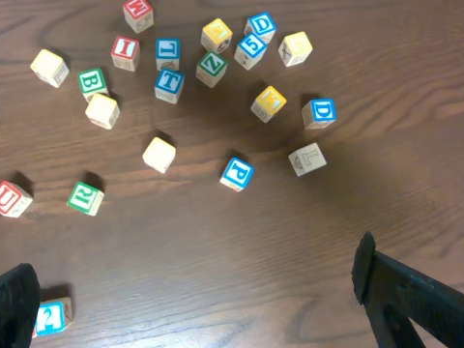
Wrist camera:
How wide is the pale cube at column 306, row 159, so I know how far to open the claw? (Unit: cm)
~3.8 centimeters
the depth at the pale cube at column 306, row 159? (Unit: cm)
~39.1 centimeters
